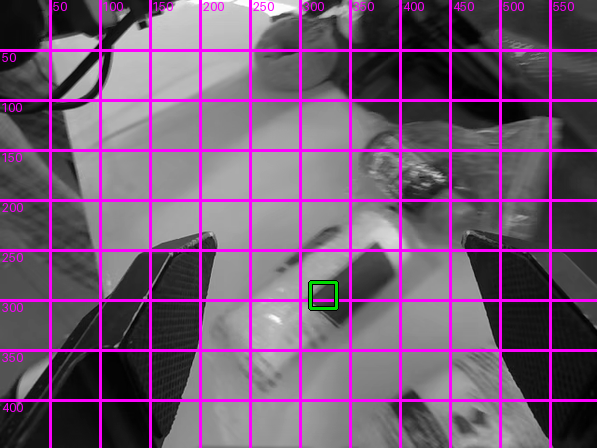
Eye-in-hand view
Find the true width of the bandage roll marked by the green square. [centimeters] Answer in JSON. {"result_cm": 4.2}
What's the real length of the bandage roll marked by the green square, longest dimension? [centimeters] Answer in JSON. {"result_cm": 10.5}
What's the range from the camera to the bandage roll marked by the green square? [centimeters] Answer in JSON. {"result_cm": 17.1}
